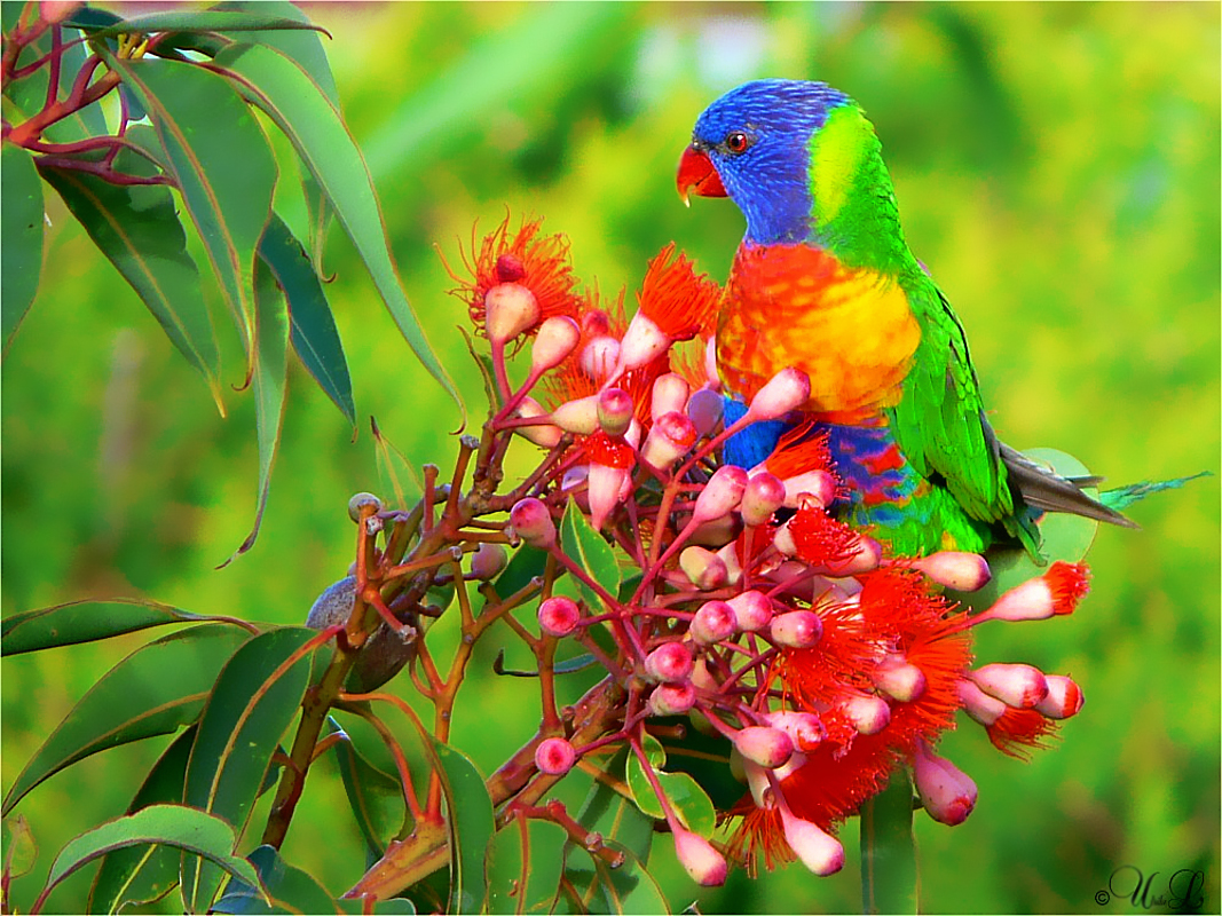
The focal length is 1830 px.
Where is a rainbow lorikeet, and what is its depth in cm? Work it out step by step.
Pixel: (858, 329)
Edge pixels: (726, 94), (979, 549)
Size in the image = √((979 − 726)² + (549 − 94)²) = 521 px
True size ≈ 19.2 cm
Depth = focal length × true size / size in the image = 1830 × 19.2 / 521 = 67.4 cm
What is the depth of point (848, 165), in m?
0.671
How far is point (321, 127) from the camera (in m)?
0.483
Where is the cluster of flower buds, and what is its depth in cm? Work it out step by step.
Pixel: (743, 569)
Edge pixels: (479, 257), (953, 823)
Size in the image = √((953 − 479)² + (823 − 257)²) = 738 px
True size ≈ 20.4 cm
Depth = focal length × true size / size in the image = 1830 × 20.4 / 738 = 50.6 cm
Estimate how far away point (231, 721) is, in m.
0.496
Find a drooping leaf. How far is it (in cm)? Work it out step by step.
Pixel: (330, 174)
Edge pixels: (257, 47), (459, 405)
Size in the image = √((459 − 257)² + (405 − 47)²) = 411 px
True size ≈ 10.9 cm
Depth = focal length × true size / size in the image = 1830 × 10.9 / 411 = 48.5 cm
